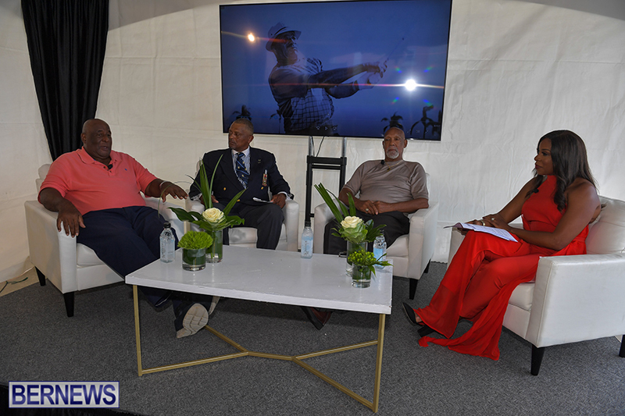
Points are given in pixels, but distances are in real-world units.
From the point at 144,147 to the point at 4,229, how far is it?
1444 millimetres

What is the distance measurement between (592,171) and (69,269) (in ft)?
13.2

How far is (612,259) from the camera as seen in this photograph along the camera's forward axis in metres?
1.99

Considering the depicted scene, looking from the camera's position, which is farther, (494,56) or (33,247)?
(494,56)

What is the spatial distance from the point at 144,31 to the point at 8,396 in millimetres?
3423

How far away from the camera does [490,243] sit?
90.9 inches

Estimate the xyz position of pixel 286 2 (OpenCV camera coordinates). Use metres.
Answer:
(-0.23, -1.83, 3.75)

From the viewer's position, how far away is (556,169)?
89.3 inches

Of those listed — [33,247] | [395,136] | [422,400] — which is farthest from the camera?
[395,136]

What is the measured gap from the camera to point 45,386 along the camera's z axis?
1847mm

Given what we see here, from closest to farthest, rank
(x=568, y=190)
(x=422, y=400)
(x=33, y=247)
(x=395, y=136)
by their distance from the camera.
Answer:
1. (x=422, y=400)
2. (x=568, y=190)
3. (x=33, y=247)
4. (x=395, y=136)

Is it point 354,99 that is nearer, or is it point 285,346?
point 285,346

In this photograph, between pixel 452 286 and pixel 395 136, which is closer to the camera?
pixel 452 286

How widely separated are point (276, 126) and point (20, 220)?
7.58 ft

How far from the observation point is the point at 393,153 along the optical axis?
3.33 metres

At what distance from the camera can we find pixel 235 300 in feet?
9.37

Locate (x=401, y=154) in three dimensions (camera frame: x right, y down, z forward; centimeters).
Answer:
(72, -44, 340)

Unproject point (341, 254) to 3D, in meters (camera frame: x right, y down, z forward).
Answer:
(0.15, 0.24, 2.18)

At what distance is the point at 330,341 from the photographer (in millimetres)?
2318

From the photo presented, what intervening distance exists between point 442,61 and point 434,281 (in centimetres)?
184

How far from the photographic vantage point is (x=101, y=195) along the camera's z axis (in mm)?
2734

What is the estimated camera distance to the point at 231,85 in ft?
13.1

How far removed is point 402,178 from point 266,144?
1.48m
